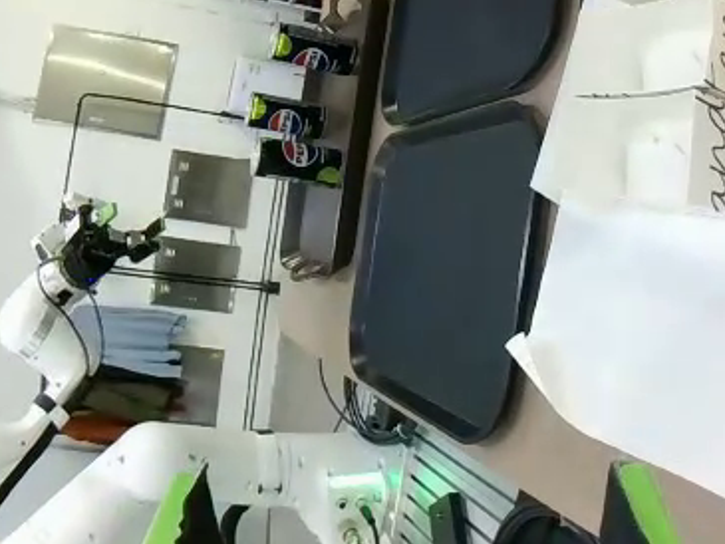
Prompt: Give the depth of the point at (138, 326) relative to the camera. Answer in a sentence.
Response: I'd estimate 3.6 m.

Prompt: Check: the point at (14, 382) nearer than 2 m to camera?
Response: No.

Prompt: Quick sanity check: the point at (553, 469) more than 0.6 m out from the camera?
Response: No.

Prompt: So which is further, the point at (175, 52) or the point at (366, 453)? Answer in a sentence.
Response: The point at (175, 52) is more distant.

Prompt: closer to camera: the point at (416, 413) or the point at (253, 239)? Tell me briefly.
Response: The point at (416, 413), by the look of it.

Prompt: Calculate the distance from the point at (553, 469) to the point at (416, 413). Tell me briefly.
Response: roughly 0.2 m

